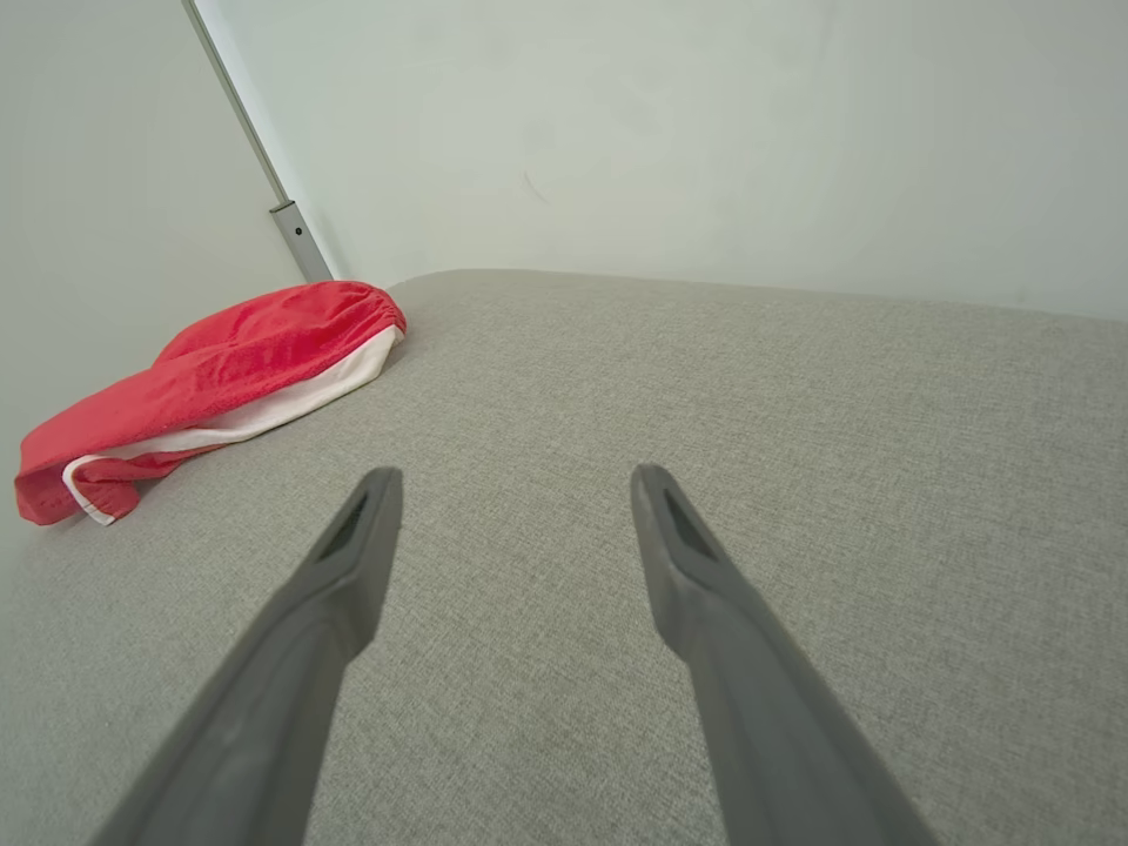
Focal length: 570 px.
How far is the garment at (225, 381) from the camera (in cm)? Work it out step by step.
Real span ≈ 25.9 cm
Endpoints: (16, 497), (386, 294)
Span in the image = √((386 − 16)² + (497 − 294)²) = 422 px
Distance from the camera = focal length × real span ÷ span in the image = 570 × 25.9 ÷ 422 = 35.0 cm
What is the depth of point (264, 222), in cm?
89.6
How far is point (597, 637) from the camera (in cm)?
18.2
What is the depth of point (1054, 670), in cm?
13.9
